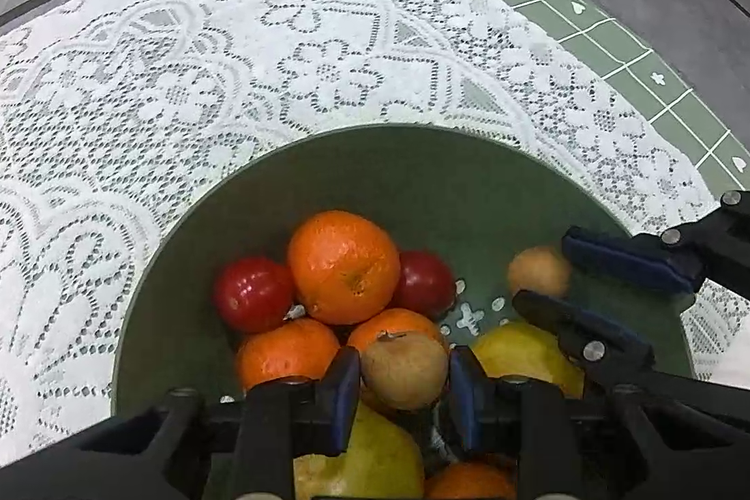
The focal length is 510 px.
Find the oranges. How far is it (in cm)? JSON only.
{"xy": [342, 263], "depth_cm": 18.4}
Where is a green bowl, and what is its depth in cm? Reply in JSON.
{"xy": [462, 178], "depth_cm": 20.7}
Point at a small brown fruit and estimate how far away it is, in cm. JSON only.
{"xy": [403, 368], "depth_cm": 14.3}
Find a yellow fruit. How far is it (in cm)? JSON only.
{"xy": [363, 457], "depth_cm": 15.0}
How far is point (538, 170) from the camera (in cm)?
19.5
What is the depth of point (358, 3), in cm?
34.8
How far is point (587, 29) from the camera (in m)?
0.392
